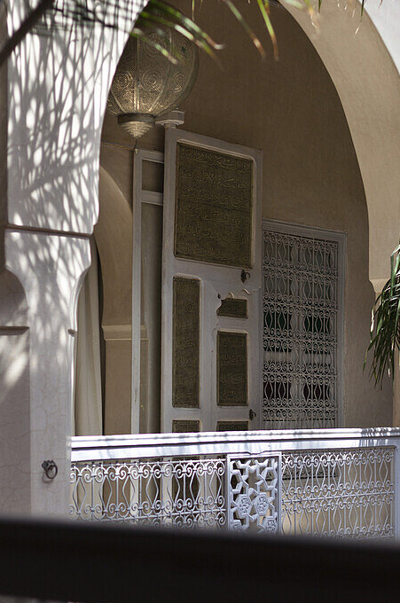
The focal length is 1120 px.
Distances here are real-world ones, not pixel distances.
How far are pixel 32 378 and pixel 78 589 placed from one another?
116 inches

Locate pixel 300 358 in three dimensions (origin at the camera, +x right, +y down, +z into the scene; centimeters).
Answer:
(78, 45, 870)

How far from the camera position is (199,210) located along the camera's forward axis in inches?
307

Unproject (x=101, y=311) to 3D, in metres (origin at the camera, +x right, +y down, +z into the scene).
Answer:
(-0.66, 0.07, 7.54)

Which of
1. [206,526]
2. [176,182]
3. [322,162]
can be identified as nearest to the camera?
[206,526]

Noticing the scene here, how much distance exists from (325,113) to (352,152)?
506mm

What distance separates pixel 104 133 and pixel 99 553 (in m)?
5.94

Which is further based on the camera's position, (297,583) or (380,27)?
(380,27)

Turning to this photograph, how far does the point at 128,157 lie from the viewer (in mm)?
7378

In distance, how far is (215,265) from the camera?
309 inches

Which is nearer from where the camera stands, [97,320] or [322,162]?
[97,320]

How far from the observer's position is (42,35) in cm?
313

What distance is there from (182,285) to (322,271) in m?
1.71

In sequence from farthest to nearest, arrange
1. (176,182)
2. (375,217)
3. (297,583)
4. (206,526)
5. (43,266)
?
(176,182), (375,217), (206,526), (43,266), (297,583)

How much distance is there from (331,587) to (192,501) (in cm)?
388

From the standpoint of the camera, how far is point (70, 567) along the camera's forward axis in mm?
1464

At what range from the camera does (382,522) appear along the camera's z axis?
6.35 metres

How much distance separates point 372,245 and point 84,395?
2.28m

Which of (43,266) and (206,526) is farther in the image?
(206,526)

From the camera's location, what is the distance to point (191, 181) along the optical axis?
7.74m

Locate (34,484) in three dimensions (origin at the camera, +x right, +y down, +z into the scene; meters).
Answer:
(-0.64, 0.71, 4.35)

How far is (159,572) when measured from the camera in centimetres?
139

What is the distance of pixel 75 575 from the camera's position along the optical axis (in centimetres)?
146
